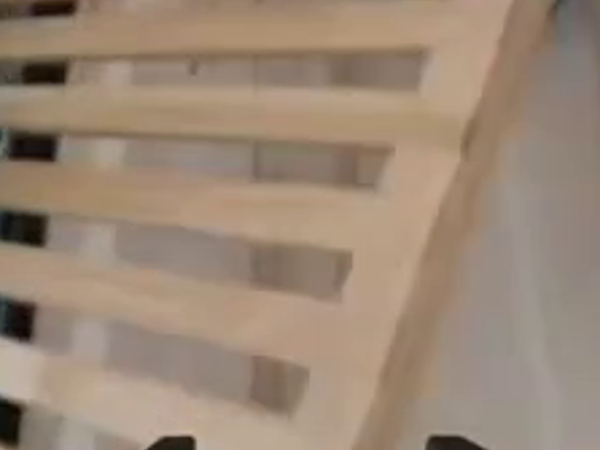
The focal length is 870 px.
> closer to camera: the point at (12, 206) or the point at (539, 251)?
point at (12, 206)
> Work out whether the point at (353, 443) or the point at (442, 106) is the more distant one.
point at (442, 106)
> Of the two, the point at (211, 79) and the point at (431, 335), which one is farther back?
point at (211, 79)
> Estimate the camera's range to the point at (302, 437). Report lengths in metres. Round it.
0.17
